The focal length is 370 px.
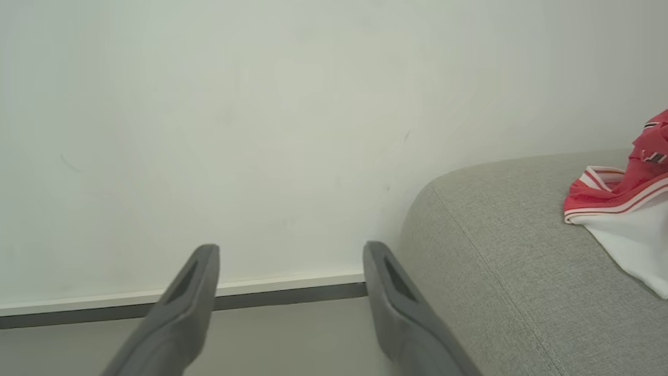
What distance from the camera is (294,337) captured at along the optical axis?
2.166 ft

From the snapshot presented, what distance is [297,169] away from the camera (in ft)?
2.027

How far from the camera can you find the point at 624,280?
0.936 ft

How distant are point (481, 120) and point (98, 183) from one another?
647 millimetres

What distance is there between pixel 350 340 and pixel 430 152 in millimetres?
360

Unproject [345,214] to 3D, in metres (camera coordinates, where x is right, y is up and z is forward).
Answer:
(0.021, -0.049, 0.663)

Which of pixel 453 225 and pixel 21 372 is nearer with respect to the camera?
pixel 453 225

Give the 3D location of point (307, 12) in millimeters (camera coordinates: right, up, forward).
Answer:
(-38, 243, 523)

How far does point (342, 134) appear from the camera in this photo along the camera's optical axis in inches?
23.58

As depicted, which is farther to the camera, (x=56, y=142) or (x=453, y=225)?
(x=56, y=142)

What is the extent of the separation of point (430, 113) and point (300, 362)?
1.538ft

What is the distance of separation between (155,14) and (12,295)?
647 mm

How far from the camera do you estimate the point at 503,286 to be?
32.6 centimetres

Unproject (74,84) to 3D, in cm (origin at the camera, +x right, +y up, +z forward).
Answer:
(-39.4, 15.9, 52.8)

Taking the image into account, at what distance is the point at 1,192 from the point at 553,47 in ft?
3.061

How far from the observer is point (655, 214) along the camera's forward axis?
31.2 centimetres

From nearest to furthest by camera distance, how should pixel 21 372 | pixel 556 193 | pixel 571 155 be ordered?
pixel 556 193 → pixel 571 155 → pixel 21 372

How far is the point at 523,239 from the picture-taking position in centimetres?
35.6

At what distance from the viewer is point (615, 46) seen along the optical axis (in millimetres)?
573

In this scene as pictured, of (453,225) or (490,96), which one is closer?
(453,225)

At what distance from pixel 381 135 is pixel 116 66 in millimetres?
418

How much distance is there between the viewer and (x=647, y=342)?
0.788 feet

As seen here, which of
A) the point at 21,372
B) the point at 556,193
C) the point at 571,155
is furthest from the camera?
the point at 21,372
